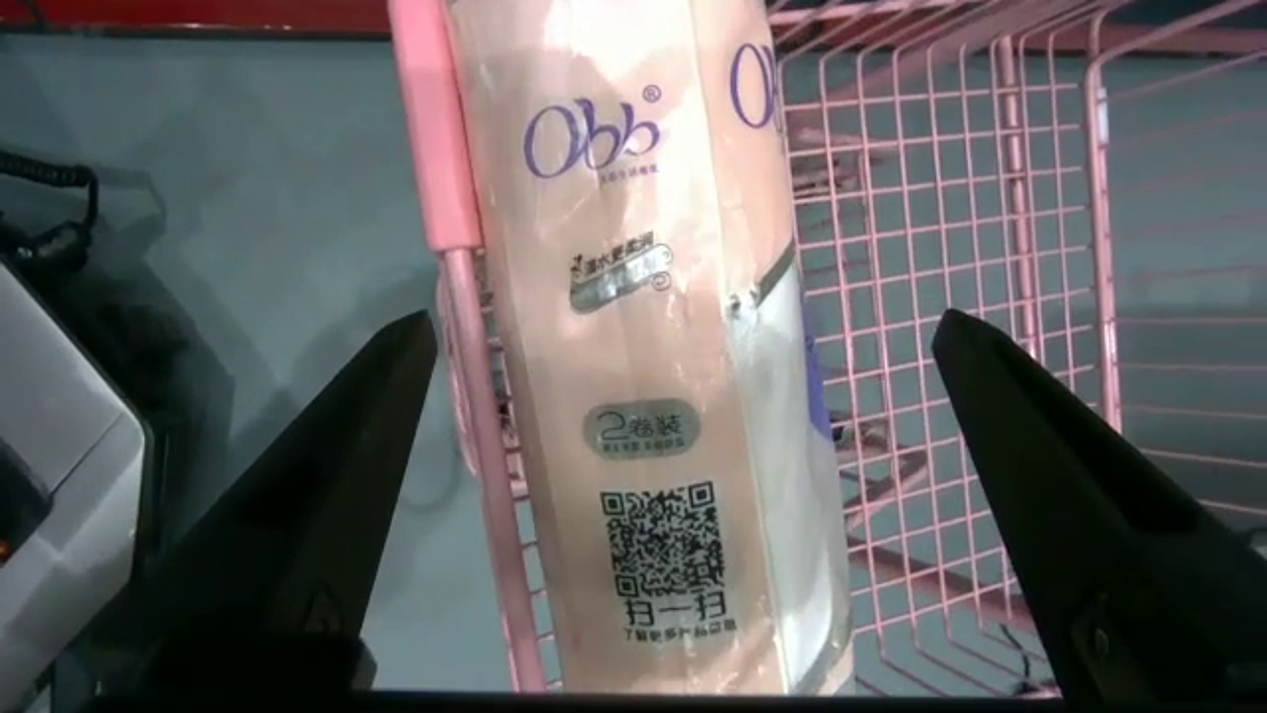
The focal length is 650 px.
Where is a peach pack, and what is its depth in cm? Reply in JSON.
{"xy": [654, 397], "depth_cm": 14.7}
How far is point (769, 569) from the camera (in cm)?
15.3
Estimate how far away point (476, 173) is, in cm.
15.6
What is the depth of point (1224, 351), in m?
1.18
